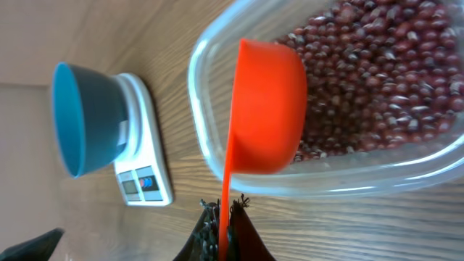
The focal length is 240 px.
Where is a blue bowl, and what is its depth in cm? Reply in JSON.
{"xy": [89, 104], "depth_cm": 28.8}
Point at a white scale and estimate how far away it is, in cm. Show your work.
Position in the image: (142, 177)
Edges: (120, 73), (148, 206)
Size in the image = √((148 − 120)² + (206 − 73)²) = 136 px
True size ≈ 21.4 cm
Distance = focal length × true size / size in the image = 240 × 21.4 / 136 = 37.8 cm
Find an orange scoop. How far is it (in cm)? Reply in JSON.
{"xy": [268, 108], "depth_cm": 9.8}
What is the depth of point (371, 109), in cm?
13.6
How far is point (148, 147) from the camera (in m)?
0.341
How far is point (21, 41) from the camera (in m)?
0.616
